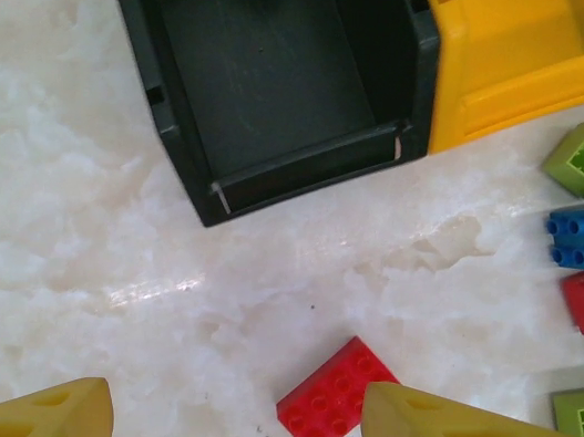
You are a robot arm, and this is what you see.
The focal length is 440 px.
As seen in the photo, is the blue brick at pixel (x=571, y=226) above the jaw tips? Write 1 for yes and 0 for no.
1.
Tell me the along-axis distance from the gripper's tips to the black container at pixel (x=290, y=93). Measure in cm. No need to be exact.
Around 19 cm to go.
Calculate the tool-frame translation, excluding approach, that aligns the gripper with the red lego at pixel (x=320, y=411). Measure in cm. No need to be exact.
Shift 5 cm right and 11 cm down.
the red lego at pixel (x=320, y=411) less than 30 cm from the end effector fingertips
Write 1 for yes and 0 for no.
1
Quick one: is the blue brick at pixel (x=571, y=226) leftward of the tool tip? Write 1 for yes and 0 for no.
0
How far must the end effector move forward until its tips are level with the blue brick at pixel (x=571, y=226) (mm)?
About 139 mm along the axis.
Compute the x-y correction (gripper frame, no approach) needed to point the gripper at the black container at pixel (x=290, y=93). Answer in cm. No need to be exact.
Move 3 cm right and 4 cm up.
